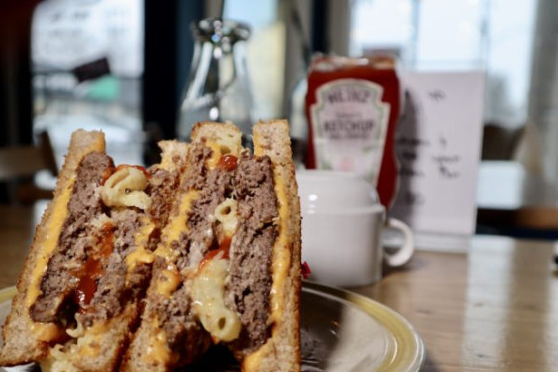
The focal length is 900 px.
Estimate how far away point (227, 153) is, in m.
0.457
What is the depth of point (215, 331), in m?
0.388
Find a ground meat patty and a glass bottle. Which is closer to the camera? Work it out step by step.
Ground meat patty: at (253, 252), depth ≈ 41.3 cm
Glass bottle: at (216, 77), depth ≈ 82.0 cm
Depths: 41.3 < 82.0
Answer: ground meat patty
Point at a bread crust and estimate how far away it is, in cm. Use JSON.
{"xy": [285, 325], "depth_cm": 38.9}
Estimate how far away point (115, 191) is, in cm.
43.6
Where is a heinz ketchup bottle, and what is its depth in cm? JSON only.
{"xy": [355, 118], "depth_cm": 68.1}
